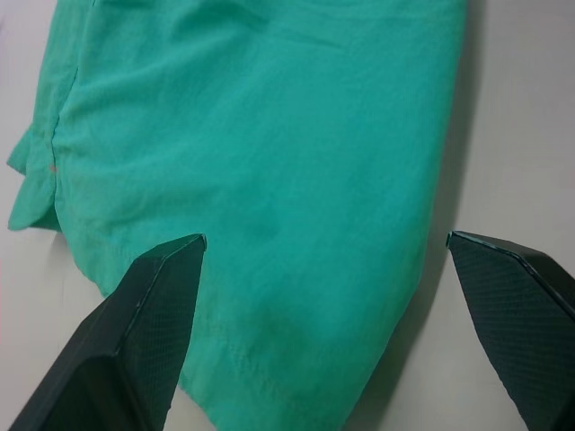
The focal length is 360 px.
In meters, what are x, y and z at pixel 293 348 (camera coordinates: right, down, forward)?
(0.002, 0.044, 0.116)

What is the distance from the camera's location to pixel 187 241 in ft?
0.30

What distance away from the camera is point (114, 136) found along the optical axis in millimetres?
187

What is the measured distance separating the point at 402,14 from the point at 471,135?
0.05 meters

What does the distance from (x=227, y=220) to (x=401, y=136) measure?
71mm

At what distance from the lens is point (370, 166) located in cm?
12.1

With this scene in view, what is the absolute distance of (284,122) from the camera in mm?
144

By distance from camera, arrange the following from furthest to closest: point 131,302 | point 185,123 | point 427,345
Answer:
point 185,123, point 427,345, point 131,302

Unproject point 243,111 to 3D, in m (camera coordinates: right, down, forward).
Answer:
(-0.018, -0.045, 0.153)

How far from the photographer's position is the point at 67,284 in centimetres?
24.4

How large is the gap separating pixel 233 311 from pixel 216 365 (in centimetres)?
2.0

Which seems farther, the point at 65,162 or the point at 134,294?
the point at 65,162

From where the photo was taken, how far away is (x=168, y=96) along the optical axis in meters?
0.18

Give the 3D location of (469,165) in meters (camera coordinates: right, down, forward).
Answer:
(0.064, -0.017, 0.122)

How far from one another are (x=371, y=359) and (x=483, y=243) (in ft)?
0.17

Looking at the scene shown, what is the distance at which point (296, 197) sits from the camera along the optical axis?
12.9 centimetres

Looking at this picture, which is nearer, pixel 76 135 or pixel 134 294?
pixel 134 294

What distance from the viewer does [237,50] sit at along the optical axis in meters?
0.17

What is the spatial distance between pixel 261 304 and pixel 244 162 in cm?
5.7

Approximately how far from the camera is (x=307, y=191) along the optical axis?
127mm

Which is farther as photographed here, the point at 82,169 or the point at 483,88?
the point at 82,169

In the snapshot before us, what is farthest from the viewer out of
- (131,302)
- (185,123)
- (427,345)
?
(185,123)

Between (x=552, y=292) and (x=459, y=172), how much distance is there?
66 mm
